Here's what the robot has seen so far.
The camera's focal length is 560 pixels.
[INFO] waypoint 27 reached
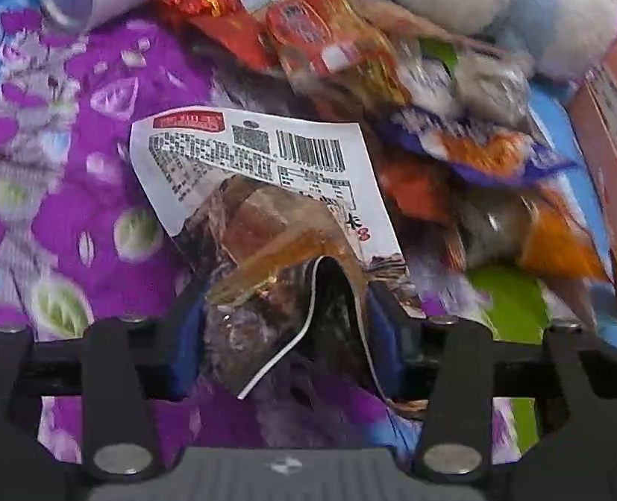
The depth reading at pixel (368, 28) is 12.4 inches.
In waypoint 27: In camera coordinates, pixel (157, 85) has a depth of 10.4 inches.
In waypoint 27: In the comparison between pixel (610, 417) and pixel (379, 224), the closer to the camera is pixel (610, 417).
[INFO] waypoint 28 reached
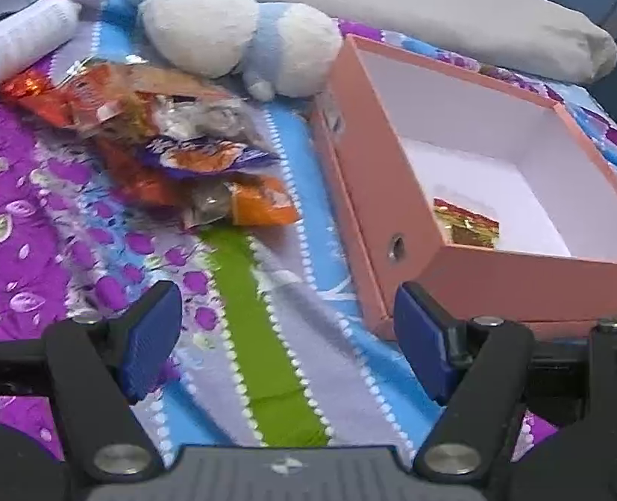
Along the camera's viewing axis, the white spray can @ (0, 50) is 17.6 inches out.
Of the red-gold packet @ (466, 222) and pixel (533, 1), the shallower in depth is the red-gold packet @ (466, 222).
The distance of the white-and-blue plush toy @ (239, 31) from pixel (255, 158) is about 7.1 inches.
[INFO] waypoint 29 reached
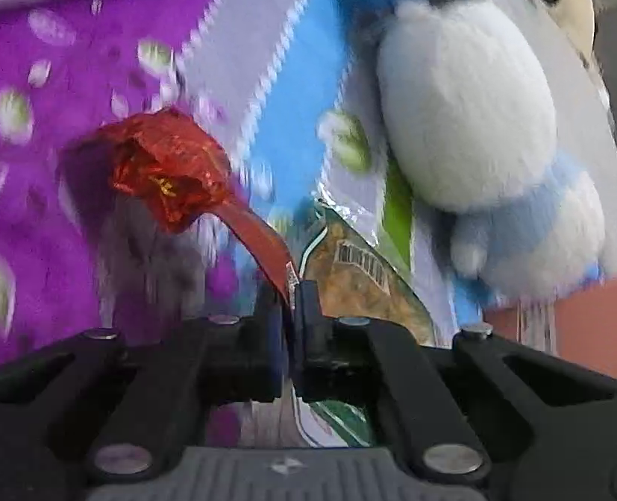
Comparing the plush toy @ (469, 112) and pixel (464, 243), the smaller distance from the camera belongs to the plush toy @ (469, 112).
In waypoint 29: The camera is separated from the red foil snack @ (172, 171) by 5.6 inches.
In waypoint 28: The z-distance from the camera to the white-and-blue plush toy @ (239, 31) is 22.5 inches.
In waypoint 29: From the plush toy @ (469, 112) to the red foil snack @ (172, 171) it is 8.3 inches.
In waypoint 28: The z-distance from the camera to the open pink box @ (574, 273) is 17.9 inches.
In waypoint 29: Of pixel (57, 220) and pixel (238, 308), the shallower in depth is pixel (57, 220).
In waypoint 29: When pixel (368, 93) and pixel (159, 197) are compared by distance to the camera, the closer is pixel (159, 197).
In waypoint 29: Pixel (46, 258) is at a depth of 5.4 inches.
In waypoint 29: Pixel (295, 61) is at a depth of 11.2 inches.
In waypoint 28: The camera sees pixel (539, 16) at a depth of 44.9 inches.
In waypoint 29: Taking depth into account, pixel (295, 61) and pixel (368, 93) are 2.7 inches apart.
